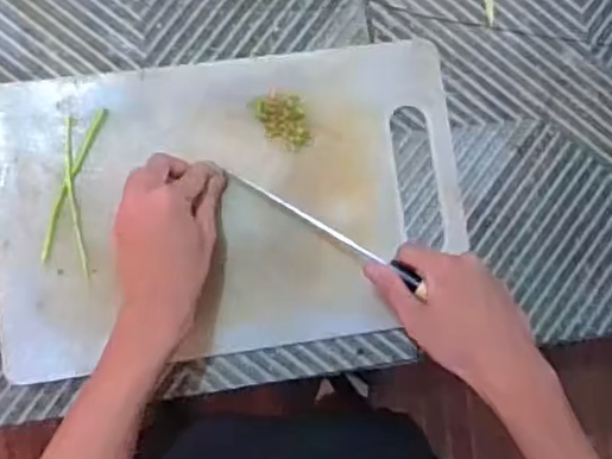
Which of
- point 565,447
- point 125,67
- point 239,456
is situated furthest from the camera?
point 125,67

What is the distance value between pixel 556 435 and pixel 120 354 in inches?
12.13

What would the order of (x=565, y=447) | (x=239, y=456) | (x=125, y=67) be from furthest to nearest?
(x=125, y=67) → (x=239, y=456) → (x=565, y=447)

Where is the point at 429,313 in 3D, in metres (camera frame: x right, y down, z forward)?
(0.092, 0.063, 0.554)

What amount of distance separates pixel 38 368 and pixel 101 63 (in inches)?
10.31

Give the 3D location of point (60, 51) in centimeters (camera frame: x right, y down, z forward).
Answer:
(-21.1, -15.2, 63.4)

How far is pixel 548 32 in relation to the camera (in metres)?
0.68

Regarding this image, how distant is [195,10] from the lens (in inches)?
25.65

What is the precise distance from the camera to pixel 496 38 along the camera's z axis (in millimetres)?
676

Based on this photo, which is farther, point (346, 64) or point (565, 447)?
point (346, 64)

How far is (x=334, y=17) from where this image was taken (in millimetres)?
664

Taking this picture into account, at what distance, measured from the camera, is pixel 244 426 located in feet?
1.94

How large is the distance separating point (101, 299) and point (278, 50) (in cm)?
26.4

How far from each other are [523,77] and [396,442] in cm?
34.3

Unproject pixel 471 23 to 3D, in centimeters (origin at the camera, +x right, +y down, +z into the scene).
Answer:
(15.0, -18.7, 67.3)

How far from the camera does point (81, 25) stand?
0.64 metres

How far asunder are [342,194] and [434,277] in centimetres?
12.3

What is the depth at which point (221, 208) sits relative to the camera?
62.3 centimetres

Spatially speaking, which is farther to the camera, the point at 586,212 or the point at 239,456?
the point at 586,212

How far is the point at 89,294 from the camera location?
614 mm

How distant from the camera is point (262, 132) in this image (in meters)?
0.64

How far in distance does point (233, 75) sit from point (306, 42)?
7.5 centimetres
